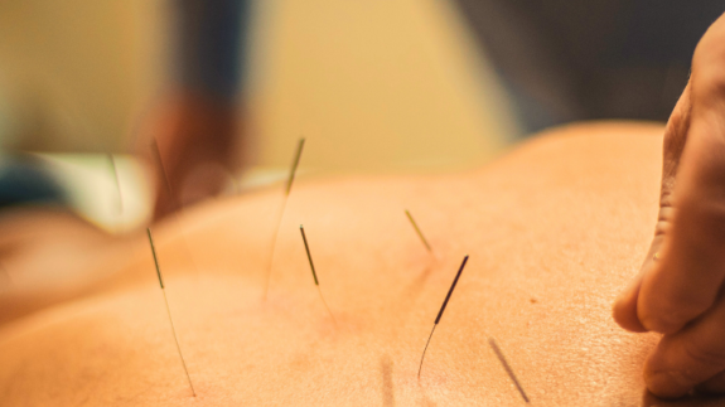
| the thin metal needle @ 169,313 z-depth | 251 mm |
